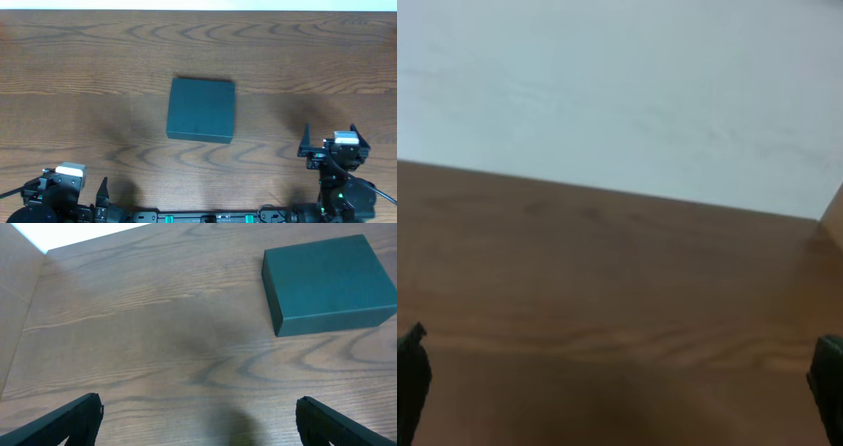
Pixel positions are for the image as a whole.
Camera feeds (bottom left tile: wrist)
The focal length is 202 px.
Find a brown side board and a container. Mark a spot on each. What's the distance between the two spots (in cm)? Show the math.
Brown side board: pixel (16, 297), depth ≈ 58.2 cm
Container: pixel (328, 282), depth ≈ 37.7 cm
Difference in the image plane ≈ 78.2 cm
Depth difference = 58.2 − 37.7 = 20.5 cm
Straight-line distance = √(difference in the image plane² + depth difference²) = √(78.2² + 20.5²) = 80.8 cm
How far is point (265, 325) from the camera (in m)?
0.45
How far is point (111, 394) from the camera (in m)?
0.45
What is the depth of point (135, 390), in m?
0.44
